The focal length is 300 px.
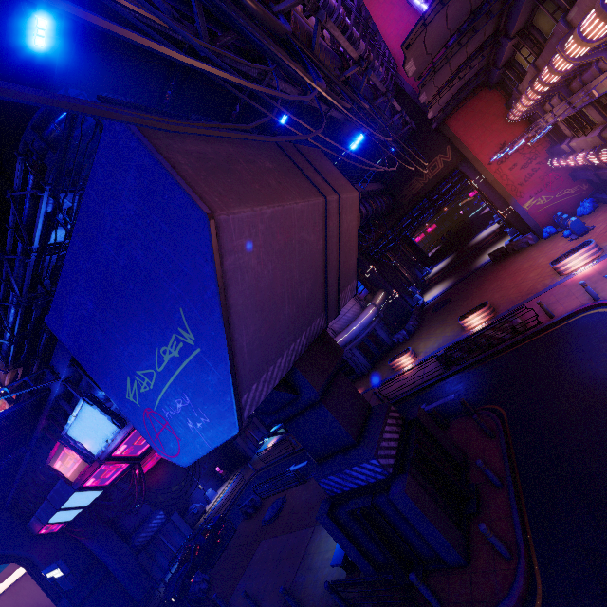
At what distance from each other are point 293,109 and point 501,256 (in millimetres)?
22422

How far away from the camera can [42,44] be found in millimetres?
8562

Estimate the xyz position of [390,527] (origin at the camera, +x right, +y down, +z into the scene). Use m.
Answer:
(2.71, 7.00, 9.48)

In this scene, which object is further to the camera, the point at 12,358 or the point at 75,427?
the point at 12,358

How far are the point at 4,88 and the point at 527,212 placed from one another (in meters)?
31.4

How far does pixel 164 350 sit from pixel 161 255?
2.40 m

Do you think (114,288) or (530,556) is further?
(530,556)

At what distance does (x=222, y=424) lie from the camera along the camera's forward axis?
7.30 meters

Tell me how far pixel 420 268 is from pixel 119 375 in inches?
1872

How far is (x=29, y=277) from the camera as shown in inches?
739

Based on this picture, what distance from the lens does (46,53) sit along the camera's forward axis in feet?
162

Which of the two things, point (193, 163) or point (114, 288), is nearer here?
point (193, 163)

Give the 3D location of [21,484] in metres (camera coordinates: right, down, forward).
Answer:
(-17.68, 11.32, 19.02)

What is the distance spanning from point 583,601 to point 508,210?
28.2m

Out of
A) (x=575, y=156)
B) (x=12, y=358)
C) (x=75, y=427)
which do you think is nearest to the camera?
(x=75, y=427)

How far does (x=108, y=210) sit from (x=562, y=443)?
566 inches

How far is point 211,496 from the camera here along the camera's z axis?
106 feet

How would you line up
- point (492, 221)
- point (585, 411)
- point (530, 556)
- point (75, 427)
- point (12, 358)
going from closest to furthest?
point (530, 556) < point (585, 411) < point (75, 427) < point (12, 358) < point (492, 221)

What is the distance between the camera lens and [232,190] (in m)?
6.55

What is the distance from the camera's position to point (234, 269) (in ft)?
20.6

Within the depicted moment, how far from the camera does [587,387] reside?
35.2 feet

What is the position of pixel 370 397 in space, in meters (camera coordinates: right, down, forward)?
(5.25, 7.40, 23.81)

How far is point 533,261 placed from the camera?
2250 centimetres
